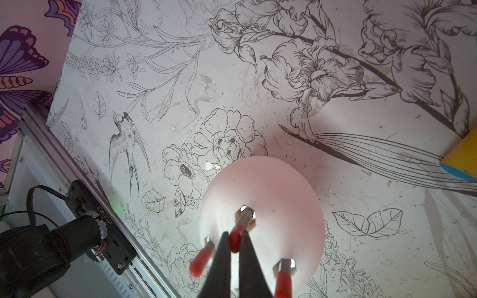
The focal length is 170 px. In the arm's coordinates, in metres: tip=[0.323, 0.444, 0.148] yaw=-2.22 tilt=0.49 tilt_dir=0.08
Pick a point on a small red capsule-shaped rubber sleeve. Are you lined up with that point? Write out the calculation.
Small red capsule-shaped rubber sleeve: pixel (234, 233)
Where the gripper would land: (234, 241)
Offset right in the picture ≈ 0.000 m
Offset up in the picture ≈ 0.005 m
Picture right, in the arm's axes = (cos(yaw), sin(yaw)) = (cos(-2.22), sin(-2.22)) = (-0.605, -0.797)
Picture up, in the arm's axes = (-sin(yaw), cos(yaw)) = (0.797, -0.605)
Move = offset right × picture right + offset up × picture up = 0.000 × (-0.605, -0.797) + 0.005 × (0.797, -0.605) = (0.004, -0.003) m
Target = tip + move = (0.323, 0.444) + (0.004, -0.003) = (0.327, 0.441) m
Length of the move = √(0.004² + (-0.003)²) = 0.005 m
Lined up (within 0.02 m)? 0.005 < 0.02, so yes
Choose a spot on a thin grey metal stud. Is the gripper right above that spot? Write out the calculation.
Thin grey metal stud: pixel (245, 218)
Where the gripper would land: (234, 241)
Offset right in the picture ≈ 0.001 m
Offset up in the picture ≈ 0.003 m
Picture right, in the arm's axes = (cos(yaw), sin(yaw)) = (cos(-2.22), sin(-2.22)) = (-0.605, -0.797)
Picture up, in the arm's axes = (-sin(yaw), cos(yaw)) = (0.797, -0.605)
Move = offset right × picture right + offset up × picture up = 0.001 × (-0.605, -0.797) + 0.003 × (0.797, -0.605) = (0.002, -0.003) m
Target = tip + move = (0.323, 0.444) + (0.002, -0.003) = (0.325, 0.441) m
Length of the move = √(0.002² + (-0.003)²) = 0.004 m
Lined up (within 0.02 m)? 0.004 < 0.02, so yes
